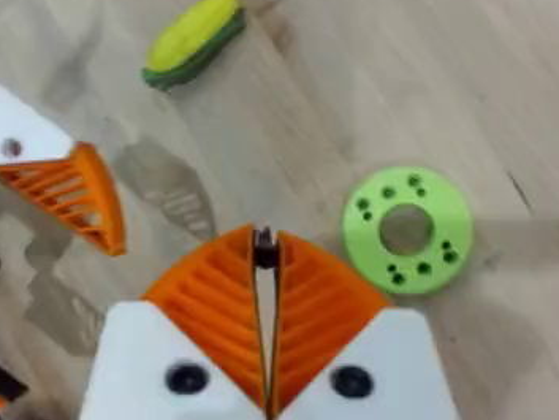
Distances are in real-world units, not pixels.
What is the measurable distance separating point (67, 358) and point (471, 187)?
343mm

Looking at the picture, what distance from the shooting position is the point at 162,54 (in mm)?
426

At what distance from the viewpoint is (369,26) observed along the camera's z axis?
0.431 metres

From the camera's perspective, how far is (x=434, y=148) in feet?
1.389

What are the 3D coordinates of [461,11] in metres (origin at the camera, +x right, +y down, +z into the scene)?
(0.129, -0.140, 0.421)

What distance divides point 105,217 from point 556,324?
12.43 inches

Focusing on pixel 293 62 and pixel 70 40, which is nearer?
pixel 293 62

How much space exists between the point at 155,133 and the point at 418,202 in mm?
208

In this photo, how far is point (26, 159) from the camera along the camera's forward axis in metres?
0.280

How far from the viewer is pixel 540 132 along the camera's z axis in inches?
16.24

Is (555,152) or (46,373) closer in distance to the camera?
(555,152)

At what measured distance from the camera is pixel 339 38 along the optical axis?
434mm

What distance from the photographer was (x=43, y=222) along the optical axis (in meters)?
0.471

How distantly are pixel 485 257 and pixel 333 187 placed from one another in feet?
0.389

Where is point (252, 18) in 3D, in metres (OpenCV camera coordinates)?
(-0.021, -0.146, 0.445)

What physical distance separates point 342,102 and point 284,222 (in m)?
0.099

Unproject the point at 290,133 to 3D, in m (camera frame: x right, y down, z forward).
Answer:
(0.008, -0.057, 0.439)

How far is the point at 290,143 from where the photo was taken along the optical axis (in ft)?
1.441

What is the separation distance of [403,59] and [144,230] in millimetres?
235

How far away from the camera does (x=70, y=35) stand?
18.46 inches

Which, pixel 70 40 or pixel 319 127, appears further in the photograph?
pixel 70 40
